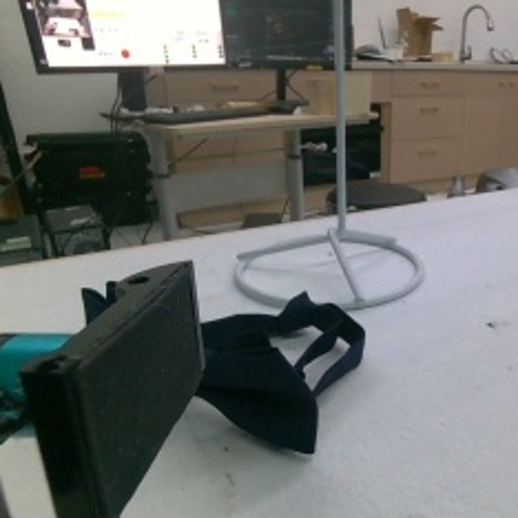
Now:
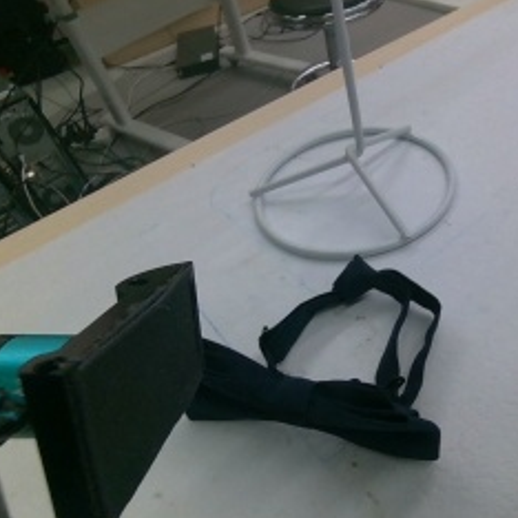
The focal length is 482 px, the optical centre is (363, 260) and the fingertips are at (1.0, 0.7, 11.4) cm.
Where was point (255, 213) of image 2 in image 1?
[236, 270]
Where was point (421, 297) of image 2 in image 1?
[347, 327]
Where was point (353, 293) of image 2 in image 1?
[290, 325]
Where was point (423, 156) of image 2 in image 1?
[401, 260]
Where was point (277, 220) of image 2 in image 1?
[253, 278]
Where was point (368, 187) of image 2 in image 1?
[343, 270]
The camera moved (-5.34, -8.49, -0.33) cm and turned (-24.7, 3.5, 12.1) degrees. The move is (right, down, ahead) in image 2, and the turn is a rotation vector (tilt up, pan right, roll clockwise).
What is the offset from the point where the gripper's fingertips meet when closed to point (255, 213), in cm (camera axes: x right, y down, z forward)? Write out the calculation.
Same point in image 1: (236, 270)
Lens distortion: small
Without the rotation = (236, 270) rotated by (24.7, -3.5, -12.1) degrees = (175, 84)
Parallax in y = 84 - 213 = -129 px
Pixels from centre = 84 - 260 = -176 px
Depth = (focal length * move down - pixels from centre * move ahead) / parallax = (482 * (-8.49) - (-176) * (-0.33)) / (-129) = (-4092.18 - 58.08) / (-129) = -4150.26 / (-129) = 32.2 cm
Right of the camera = (x - centre x) * depth / focal length = (255 - 363) * 32.2 / 482 = -7.2 cm
Down from the camera = (y - centre y) * depth / focal length = (213 - 260) * 32.2 / 482 = -3.1 cm
Offset = (right, down, depth) - fingertips = (-7.2, -3.1, 32.2) - (1.0, 0.7, 11.4) = (-8.2, -3.8, 20.8) cm
Is that point where the fingertips would close? no
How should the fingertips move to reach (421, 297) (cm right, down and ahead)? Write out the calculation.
Same point in image 1: (347, 327)
Lens distortion: small
Without the rotation = (347, 327) rotated by (24.7, -3.5, -12.1) degrees = (308, 121)
Parallax in y = 121 - 297 = -176 px
Pixels from centre = 121 - 260 = -139 px
Depth = (focal length * move down - pixels from centre * move ahead) / parallax = (482 * (-8.49) - (-139) * (-0.33)) / (-176) = (-4092.18 - 45.87) / (-176) = -4138.05 / (-176) = 23.5 cm
Right of the camera = (x - centre x) * depth / focal length = (421 - 363) * 23.5 / 482 = 2.8 cm
Down from the camera = (y - centre y) * depth / focal length = (297 - 260) * 23.5 / 482 = 1.8 cm
Offset = (right, down, depth) - fingertips = (2.8, 1.8, 23.5) - (1.0, 0.7, 11.4) = (1.8, 1.1, 12.1) cm
Is that point where the fingertips would close? no
